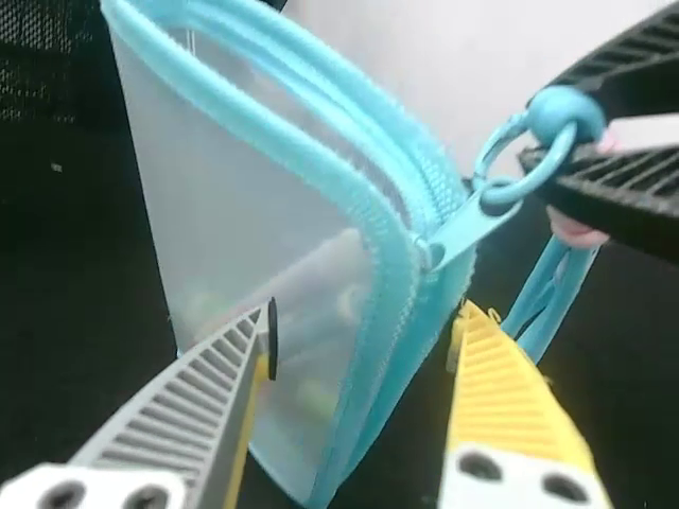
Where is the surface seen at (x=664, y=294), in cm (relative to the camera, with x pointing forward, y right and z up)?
(57.6, 40.1, -5.5)

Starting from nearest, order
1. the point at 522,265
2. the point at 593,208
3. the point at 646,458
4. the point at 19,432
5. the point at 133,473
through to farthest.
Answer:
1. the point at 133,473
2. the point at 593,208
3. the point at 19,432
4. the point at 646,458
5. the point at 522,265

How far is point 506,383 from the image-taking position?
97 mm

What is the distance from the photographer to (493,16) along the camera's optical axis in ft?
2.50

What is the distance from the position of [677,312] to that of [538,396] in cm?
58.3

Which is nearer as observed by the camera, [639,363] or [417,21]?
[639,363]

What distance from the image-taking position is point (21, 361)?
0.915ft

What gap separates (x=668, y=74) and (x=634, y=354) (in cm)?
43.3

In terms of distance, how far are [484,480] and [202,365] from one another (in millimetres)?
58

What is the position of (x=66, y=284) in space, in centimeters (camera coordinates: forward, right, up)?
(33.1, -17.9, -2.5)

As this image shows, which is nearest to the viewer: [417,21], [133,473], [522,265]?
[133,473]

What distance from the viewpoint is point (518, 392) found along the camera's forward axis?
9.4 centimetres

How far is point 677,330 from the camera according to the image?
1.707 ft

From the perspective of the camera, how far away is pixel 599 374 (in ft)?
1.38

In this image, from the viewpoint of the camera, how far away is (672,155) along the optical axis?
10.4cm

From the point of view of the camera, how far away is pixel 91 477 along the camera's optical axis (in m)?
0.07

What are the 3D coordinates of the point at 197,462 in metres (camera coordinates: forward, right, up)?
(0.082, -0.022, -0.036)

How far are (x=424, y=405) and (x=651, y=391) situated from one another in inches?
9.18

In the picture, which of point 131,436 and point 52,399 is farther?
point 52,399

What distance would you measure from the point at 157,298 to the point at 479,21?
2.277 feet

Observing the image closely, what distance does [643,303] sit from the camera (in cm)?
54.3

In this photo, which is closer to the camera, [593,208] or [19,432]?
[593,208]

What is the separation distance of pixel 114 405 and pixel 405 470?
0.17 metres
